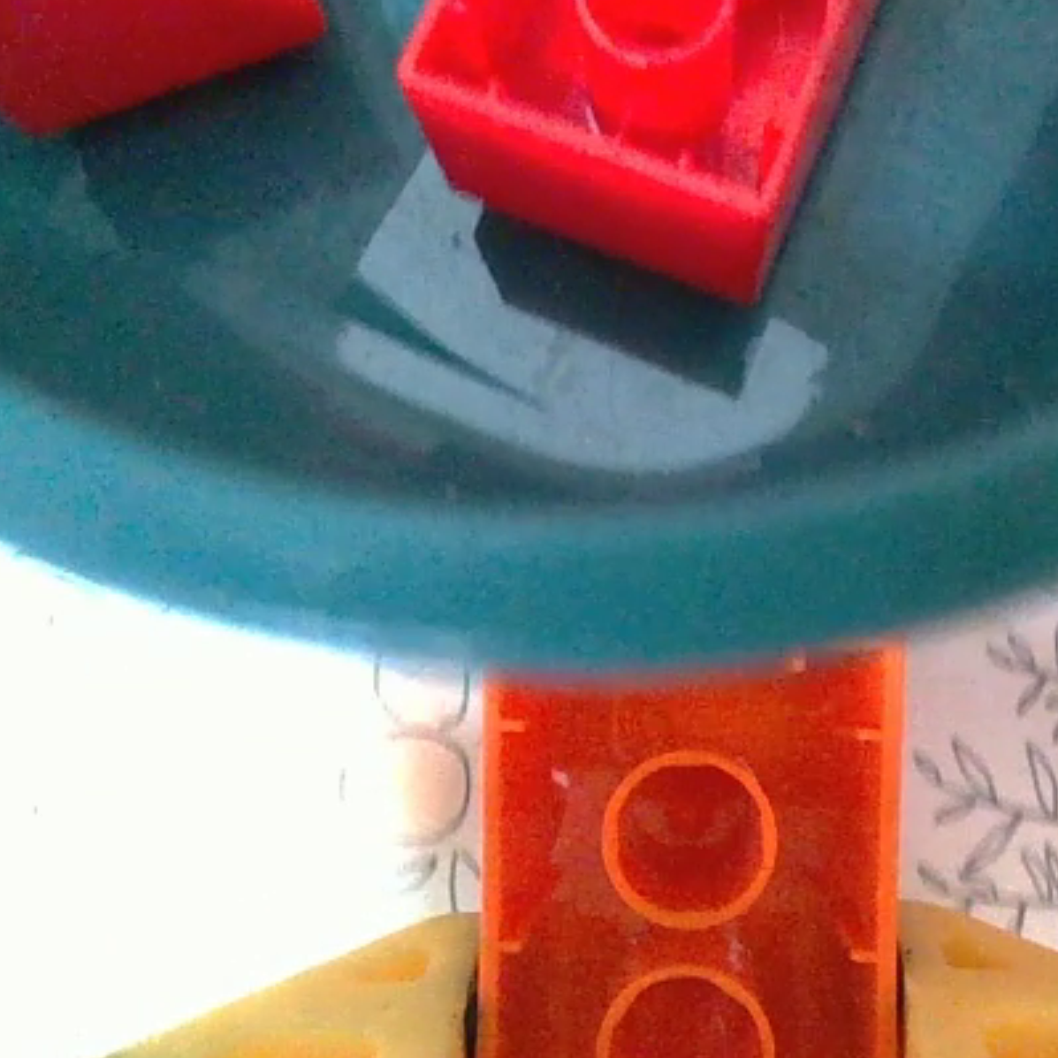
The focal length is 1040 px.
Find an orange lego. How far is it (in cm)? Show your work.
Pixel: (690, 1043)
Edges: (485, 927), (894, 931)
Span in the image = √((894 - 485)² + (931 - 927)²) = 409 px
Actual span ≈ 2.9 cm
Distance from the camera = focal length · actual span / span in the image = 1040 · 2.9 / 409 = 7.4 cm
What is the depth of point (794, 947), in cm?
7.6
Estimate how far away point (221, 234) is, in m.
0.10
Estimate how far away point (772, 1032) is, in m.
0.07
